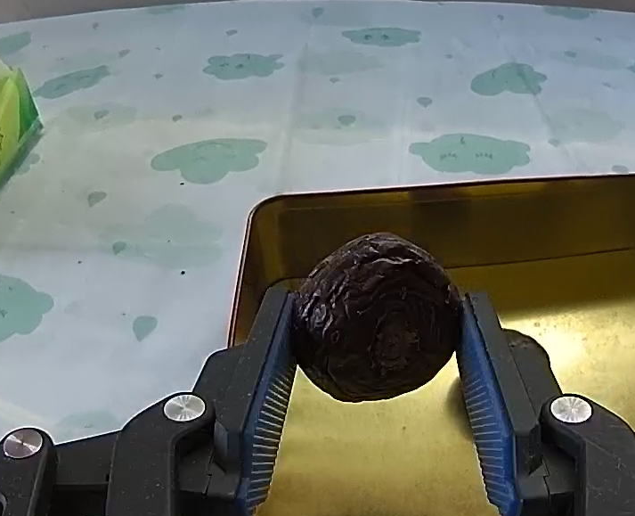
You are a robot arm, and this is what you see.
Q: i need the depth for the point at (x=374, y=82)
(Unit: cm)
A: 38.2
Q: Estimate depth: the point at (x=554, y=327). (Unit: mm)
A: 220
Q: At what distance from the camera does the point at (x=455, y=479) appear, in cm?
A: 17.9
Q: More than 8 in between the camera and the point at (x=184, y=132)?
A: yes
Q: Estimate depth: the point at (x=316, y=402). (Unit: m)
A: 0.206
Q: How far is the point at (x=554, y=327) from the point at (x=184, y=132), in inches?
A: 10.0
